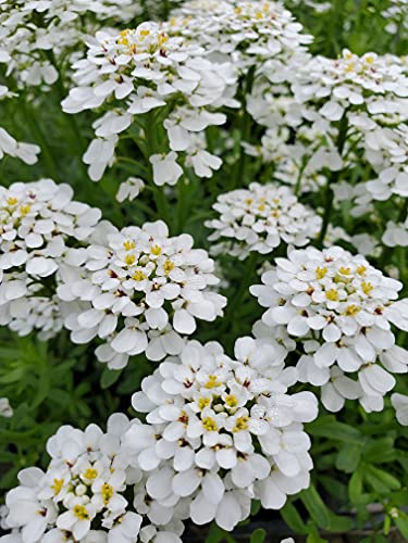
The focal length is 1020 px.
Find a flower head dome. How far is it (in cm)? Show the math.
Position in the image: (223, 431)
Endpoints: (164, 503), (282, 349)
Size in the image = √((282 - 164)² + (503 - 349)²) = 194 px
True size ≈ 4.6 cm
Depth = focal length × true size / size in the image = 1020 × 4.6 / 194 = 24.2 cm
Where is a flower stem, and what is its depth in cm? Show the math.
Position in the image: (333, 179)
Endpoints: (320, 247), (346, 110)
Size in the image = √((346 - 320)² + (247 - 110)²) = 139 px
True size ≈ 4.7 cm
Depth = focal length × true size / size in the image = 1020 × 4.7 / 139 = 34.5 cm
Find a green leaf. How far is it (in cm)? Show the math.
Position in the image: (335, 430)
Endpoints: (308, 425), (363, 438)
Size in the image = √((363 - 308)² + (438 - 425)²) = 57 px
True size ≈ 1.6 cm
Depth = focal length × true size / size in the image = 1020 × 1.6 / 57 = 28.6 cm
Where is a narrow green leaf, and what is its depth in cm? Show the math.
Position in the image: (316, 507)
Endpoints: (306, 489), (329, 529)
Size in the image = √((329 - 306)² + (529 - 489)²) = 46 px
True size ≈ 1.3 cm
Depth = focal length × true size / size in the image = 1020 × 1.3 / 46 = 28.8 cm
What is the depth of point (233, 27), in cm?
31.4
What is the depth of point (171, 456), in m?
0.236
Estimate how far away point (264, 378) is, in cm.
24.9
